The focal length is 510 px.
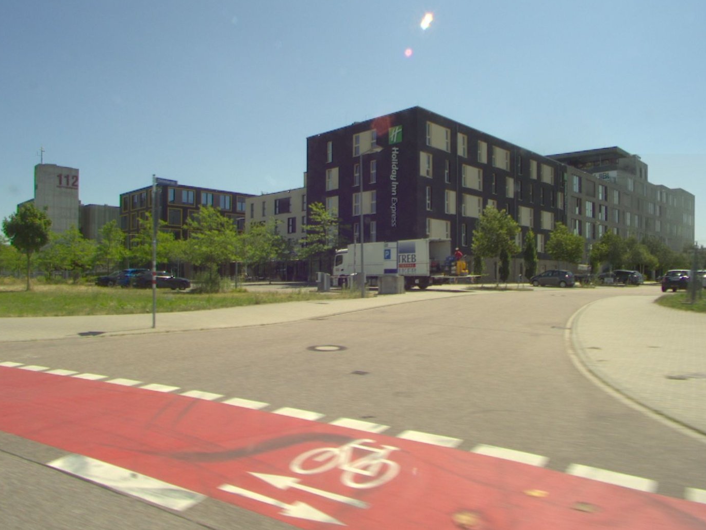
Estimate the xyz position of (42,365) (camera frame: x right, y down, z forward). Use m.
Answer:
(-4.87, 1.51, 7.68)

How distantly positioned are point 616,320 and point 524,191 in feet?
164

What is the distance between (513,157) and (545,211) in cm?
1076

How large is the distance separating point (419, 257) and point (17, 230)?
27.1m

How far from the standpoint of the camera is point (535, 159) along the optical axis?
66.3 meters

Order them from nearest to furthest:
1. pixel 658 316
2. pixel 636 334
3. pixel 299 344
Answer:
pixel 299 344 → pixel 636 334 → pixel 658 316

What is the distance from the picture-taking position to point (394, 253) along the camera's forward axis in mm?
30104

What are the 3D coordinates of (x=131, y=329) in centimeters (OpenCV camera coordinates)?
(-553, 155, 1237)

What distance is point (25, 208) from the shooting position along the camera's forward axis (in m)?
33.8

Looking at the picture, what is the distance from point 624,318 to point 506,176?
4618 cm

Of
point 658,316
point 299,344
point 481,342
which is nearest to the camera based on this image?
point 299,344

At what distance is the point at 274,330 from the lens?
13.0 m

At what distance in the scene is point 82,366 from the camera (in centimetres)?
755

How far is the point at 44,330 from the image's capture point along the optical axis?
1190 cm

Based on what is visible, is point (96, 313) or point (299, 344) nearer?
point (299, 344)

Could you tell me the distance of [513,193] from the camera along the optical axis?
6193cm

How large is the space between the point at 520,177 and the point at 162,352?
2383 inches

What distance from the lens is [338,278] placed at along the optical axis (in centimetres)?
3999

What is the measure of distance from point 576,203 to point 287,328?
2873 inches

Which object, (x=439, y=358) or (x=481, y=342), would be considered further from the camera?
(x=481, y=342)

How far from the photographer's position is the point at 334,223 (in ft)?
182

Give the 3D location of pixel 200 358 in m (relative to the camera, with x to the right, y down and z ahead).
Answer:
(-2.53, 1.49, 8.25)
